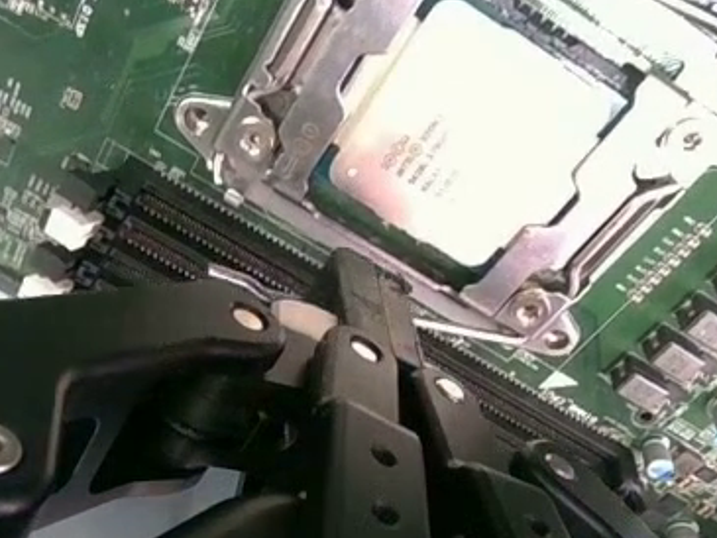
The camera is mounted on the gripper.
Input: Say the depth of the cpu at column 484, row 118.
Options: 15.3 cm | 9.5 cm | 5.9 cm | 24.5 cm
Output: 15.3 cm
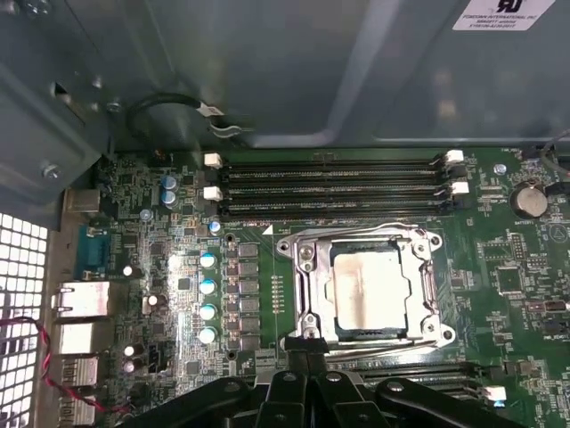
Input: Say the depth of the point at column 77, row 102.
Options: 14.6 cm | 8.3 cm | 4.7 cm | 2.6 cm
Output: 14.6 cm
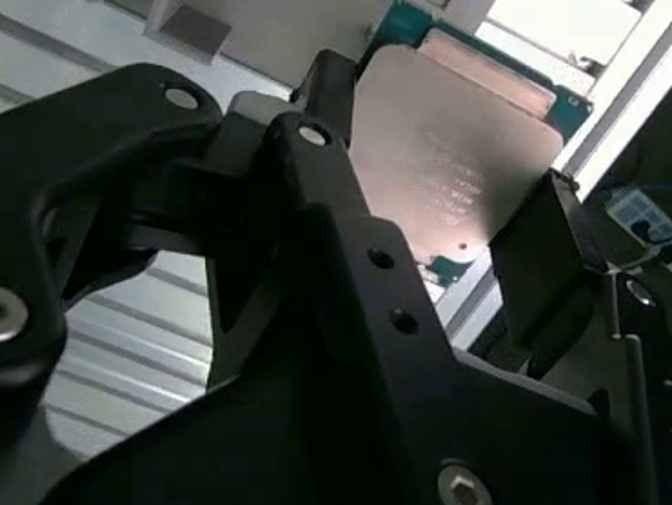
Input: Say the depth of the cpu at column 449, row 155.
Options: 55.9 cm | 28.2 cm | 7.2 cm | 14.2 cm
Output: 14.2 cm
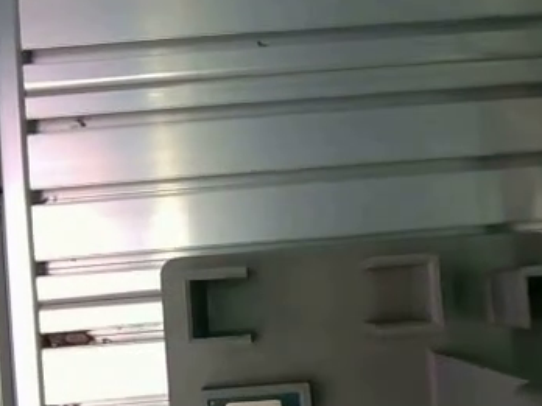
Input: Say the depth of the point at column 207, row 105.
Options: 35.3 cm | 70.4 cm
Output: 35.3 cm
